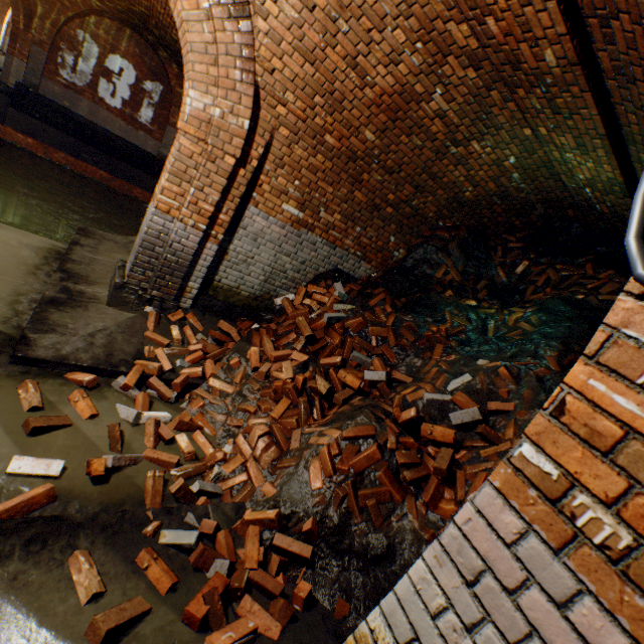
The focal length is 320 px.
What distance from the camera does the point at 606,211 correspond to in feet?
14.9

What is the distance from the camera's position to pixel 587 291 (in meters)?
4.61

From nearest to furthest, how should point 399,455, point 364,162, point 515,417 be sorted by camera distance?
1. point 399,455
2. point 515,417
3. point 364,162

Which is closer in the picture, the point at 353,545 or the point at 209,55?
the point at 353,545

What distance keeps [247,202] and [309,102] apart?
1.52 meters

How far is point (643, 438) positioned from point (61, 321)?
4853 millimetres

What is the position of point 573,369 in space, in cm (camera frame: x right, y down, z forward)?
(70, 13, 89)

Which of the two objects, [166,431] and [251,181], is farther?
[251,181]

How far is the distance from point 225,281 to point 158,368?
6.10 feet

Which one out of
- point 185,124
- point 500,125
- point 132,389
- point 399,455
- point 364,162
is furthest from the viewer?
point 364,162

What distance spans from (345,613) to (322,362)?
8.52 feet

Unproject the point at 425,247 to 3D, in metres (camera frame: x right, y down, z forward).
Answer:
(1.94, -1.41, 6.07)

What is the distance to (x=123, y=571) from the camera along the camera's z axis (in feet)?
6.84

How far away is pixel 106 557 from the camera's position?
211cm

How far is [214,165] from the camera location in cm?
401

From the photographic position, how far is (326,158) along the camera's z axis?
465 cm

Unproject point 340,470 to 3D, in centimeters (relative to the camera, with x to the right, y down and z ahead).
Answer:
(16, 131, 285)

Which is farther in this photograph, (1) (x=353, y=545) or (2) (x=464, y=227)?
(2) (x=464, y=227)

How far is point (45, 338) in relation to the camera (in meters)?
3.43

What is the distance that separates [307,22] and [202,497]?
4.76 meters

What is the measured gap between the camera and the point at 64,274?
4.63 m

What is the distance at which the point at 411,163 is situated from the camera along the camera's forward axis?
4887 millimetres

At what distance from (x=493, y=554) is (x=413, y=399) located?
2773 mm
